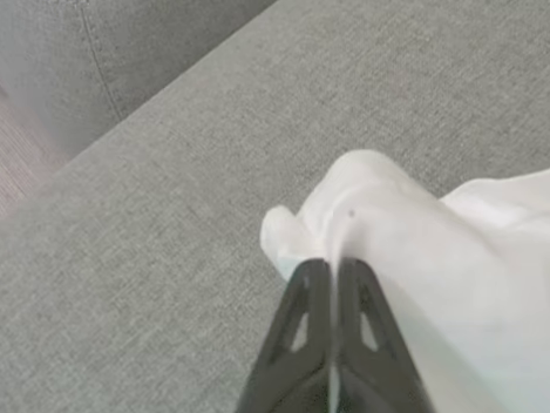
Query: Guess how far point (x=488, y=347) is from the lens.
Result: 4.9 inches
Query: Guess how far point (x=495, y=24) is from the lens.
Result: 7.6 inches
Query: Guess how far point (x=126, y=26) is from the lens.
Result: 12.7 inches
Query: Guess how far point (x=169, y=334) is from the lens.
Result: 6.6 inches
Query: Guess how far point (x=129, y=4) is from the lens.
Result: 12.6 inches
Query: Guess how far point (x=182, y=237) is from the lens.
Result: 7.3 inches
